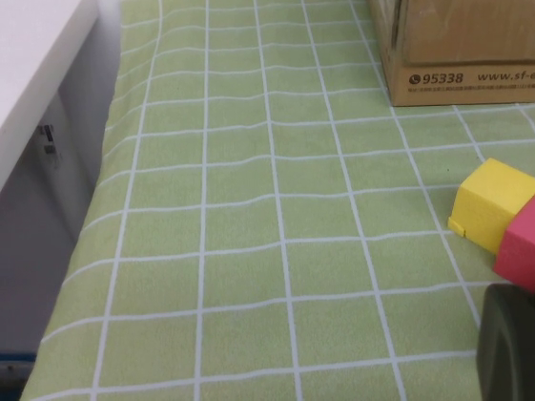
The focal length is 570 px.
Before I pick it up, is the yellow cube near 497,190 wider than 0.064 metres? no
